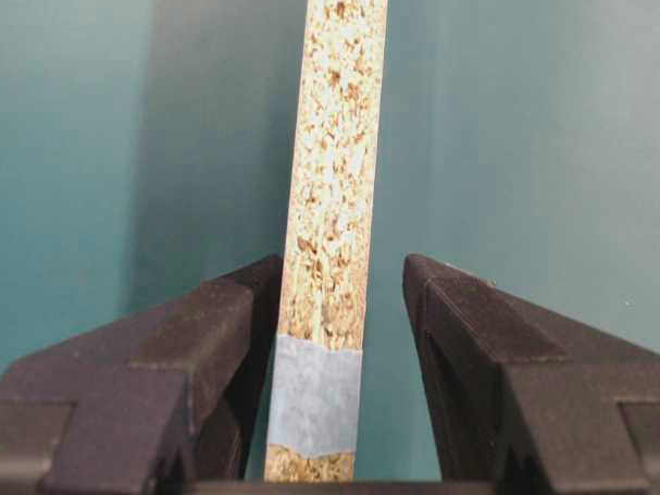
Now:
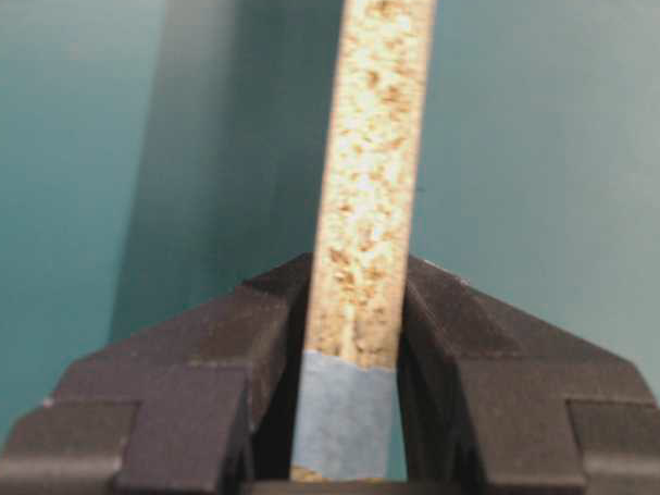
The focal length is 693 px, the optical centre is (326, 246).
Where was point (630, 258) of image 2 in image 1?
[573, 227]
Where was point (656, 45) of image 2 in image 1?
[584, 20]
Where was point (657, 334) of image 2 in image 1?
[605, 299]
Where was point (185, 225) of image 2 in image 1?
[142, 230]
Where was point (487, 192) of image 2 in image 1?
[428, 175]
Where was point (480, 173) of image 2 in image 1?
[420, 158]
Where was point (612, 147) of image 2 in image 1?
[548, 122]
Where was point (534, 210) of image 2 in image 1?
[475, 189]
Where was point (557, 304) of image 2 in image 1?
[504, 277]
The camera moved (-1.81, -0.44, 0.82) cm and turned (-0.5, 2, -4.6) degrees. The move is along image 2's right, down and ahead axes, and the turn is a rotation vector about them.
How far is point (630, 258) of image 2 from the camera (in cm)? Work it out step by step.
In image 1: (573, 227)
Lens distortion: small
Corrected for the turn = (573, 227) rotated by (0.5, -2, 4.6) degrees = (547, 240)
Parallax in x = 547 − 630 = -83 px
Pixels from centre = 547 − 326 = 221 px
Depth = (focal length × move right − pixels from centre × move ahead) / parallax = (693 × (-1.81) − 221 × 0.82) / (-83) = (-1254.33 − 181.22) / (-83) = -1435.55 / (-83) = 17.3 cm
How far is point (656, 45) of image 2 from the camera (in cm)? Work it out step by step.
In image 1: (584, 20)
Lens distortion: small
Corrected for the turn = (584, 20) rotated by (0.5, -2, 4.6) degrees = (575, 36)
Parallax in x = 575 − 656 = -81 px
Pixels from centre = 575 − 326 = 249 px
Depth = (focal length × move right − pixels from centre × move ahead) / parallax = (693 × (-1.81) − 249 × 0.82) / (-81) = (-1254.33 − 204.18) / (-81) = -1458.51 / (-81) = 18.0 cm
